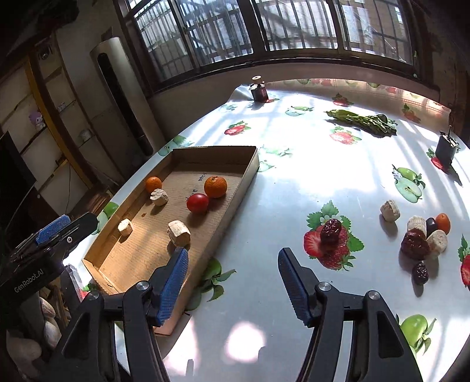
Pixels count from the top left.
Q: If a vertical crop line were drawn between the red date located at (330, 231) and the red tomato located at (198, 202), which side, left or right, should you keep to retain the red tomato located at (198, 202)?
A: left
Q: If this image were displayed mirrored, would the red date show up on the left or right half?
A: left
